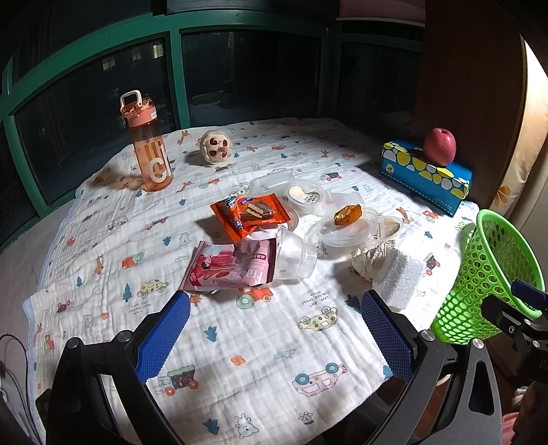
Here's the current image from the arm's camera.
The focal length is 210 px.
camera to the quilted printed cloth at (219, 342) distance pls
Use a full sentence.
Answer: Relative to the camera, the quilted printed cloth at (219, 342) sits at a depth of 20.6 cm.
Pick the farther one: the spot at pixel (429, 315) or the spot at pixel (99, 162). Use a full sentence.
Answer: Between the spot at pixel (429, 315) and the spot at pixel (99, 162), the greater distance from the camera belongs to the spot at pixel (99, 162).
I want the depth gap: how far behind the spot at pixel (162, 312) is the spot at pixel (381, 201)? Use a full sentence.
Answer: The depth gap between the spot at pixel (162, 312) and the farther spot at pixel (381, 201) is 30.5 cm.
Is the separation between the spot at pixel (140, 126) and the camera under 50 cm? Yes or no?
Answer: yes
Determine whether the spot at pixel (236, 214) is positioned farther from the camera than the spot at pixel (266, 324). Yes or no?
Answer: yes
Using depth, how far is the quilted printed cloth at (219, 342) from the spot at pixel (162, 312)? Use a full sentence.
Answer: The quilted printed cloth at (219, 342) and the spot at pixel (162, 312) sit about 14.7 cm from each other.
